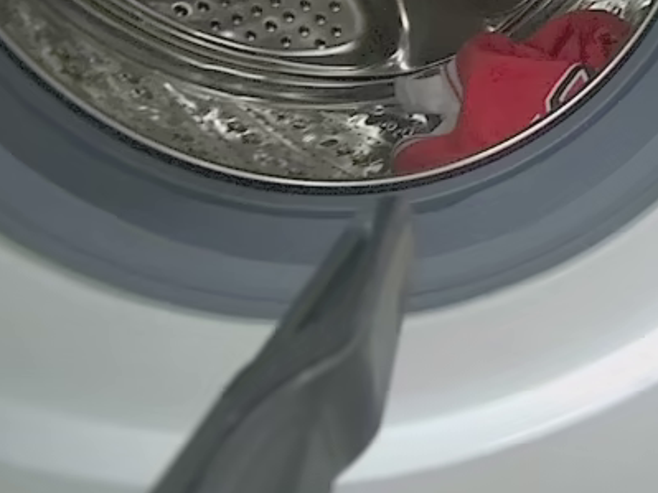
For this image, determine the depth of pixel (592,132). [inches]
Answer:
14.3
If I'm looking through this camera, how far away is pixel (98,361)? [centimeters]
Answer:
37.4
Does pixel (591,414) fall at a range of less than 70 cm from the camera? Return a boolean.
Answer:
True
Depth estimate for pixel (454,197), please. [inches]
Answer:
15.6
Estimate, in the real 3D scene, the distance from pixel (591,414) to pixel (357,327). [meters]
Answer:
0.328
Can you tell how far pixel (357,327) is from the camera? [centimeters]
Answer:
9.4
